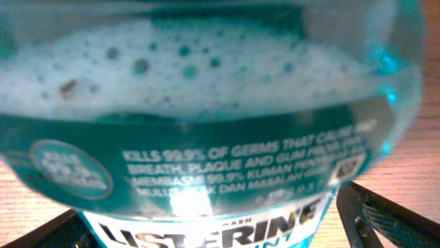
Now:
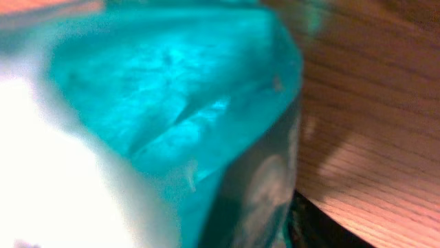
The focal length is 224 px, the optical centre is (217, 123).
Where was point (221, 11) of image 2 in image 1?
out of view
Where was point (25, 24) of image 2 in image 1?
out of view
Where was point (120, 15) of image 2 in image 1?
out of view
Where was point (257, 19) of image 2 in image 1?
out of view
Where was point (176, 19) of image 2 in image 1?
out of view
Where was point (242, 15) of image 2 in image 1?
out of view
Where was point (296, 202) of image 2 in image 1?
on the gripper
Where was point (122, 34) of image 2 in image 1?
out of view
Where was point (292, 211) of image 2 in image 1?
on the gripper
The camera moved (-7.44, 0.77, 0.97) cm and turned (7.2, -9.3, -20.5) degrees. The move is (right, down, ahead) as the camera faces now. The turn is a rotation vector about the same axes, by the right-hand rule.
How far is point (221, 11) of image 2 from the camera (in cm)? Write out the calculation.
Same point in image 1: out of view, so can't triangulate
Estimated depth: about 6.5 cm
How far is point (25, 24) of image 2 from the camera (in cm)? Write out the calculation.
Same point in image 1: out of view, so can't triangulate
Estimated depth: about 8.7 cm
